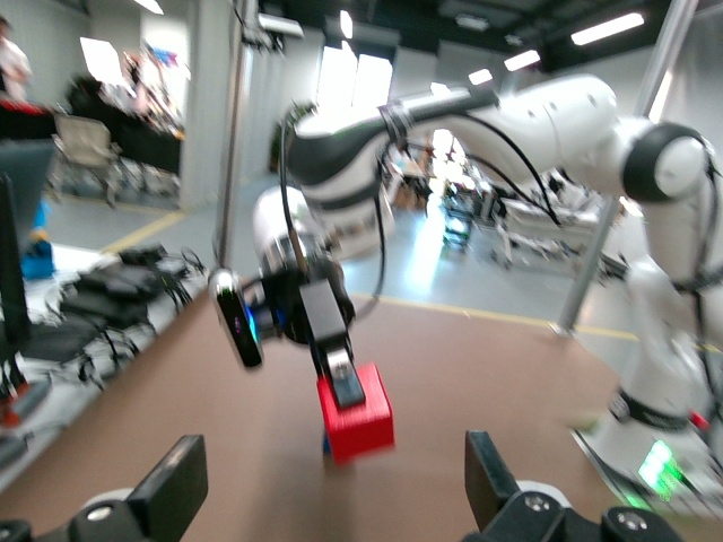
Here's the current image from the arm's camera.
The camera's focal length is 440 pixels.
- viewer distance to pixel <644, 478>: 80.0 centimeters
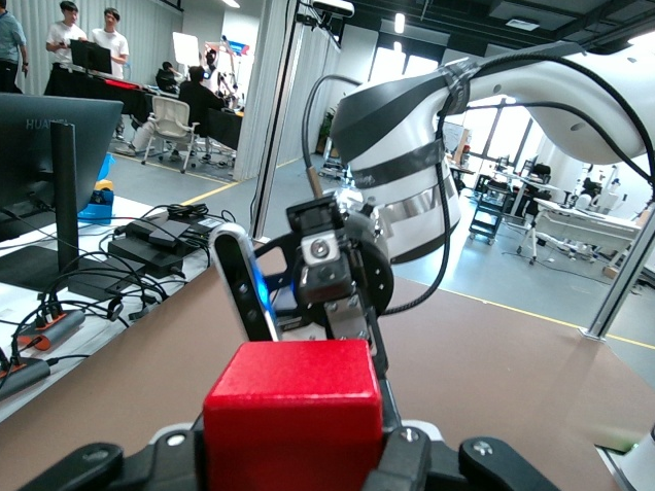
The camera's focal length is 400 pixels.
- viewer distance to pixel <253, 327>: 27.2 centimeters
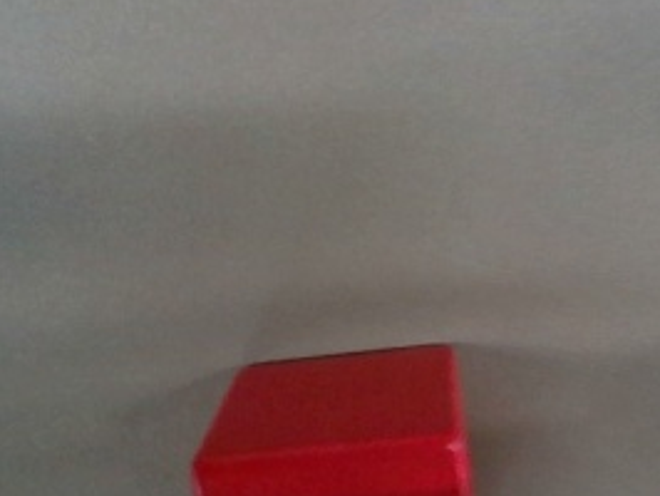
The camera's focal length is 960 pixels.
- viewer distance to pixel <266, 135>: 20.2 centimeters
